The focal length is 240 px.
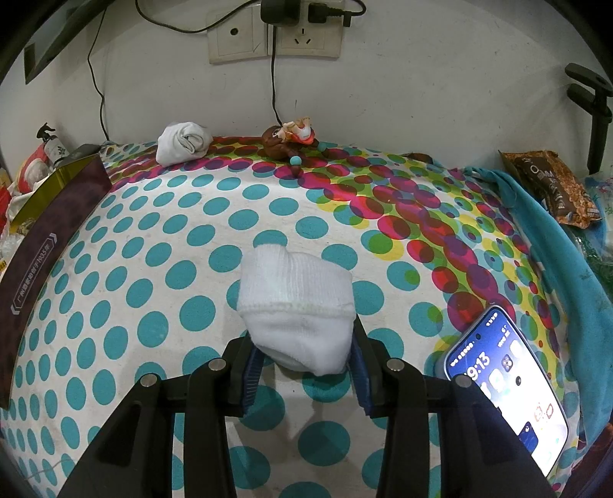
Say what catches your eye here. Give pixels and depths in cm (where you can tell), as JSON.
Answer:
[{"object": "small brown figurine", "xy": [287, 144], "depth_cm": 21.8}, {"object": "lit phone", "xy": [510, 387]}, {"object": "white rolled sock", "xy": [297, 307], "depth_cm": 8.0}, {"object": "dotted cloth", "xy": [153, 268], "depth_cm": 15.0}, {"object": "blue cloth", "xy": [556, 261]}]

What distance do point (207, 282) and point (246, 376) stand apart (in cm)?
8.9

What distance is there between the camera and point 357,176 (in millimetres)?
224

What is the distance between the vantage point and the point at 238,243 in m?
0.165

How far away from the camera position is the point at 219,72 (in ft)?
0.733

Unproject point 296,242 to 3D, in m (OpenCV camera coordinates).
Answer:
(-0.007, -0.012, 0.167)

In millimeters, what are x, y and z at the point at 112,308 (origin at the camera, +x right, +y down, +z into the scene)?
(-140, 35, 126)

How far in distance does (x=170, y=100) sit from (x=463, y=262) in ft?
1.414

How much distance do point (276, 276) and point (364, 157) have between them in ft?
0.741

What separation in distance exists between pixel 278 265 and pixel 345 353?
4.4 cm

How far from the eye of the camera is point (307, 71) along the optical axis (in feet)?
0.702

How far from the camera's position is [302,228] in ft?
0.576

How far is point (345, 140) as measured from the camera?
27.7cm

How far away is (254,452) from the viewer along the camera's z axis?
0.083m

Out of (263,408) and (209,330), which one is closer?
(263,408)

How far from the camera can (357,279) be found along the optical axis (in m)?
0.148

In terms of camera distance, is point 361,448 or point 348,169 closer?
point 361,448

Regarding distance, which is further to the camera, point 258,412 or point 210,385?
point 258,412
